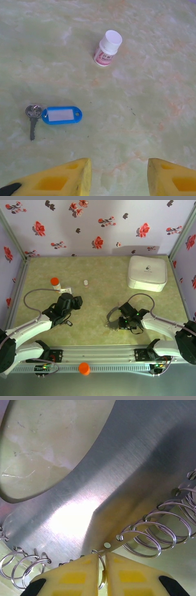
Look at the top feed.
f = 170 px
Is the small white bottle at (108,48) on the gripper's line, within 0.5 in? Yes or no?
No.

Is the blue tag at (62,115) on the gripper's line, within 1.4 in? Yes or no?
No.

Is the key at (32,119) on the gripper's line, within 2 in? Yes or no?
No.

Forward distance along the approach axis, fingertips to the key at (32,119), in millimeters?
About 92 mm.

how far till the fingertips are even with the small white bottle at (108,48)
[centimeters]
About 17.6 cm.

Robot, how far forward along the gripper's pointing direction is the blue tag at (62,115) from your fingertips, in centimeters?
About 10.7 cm.

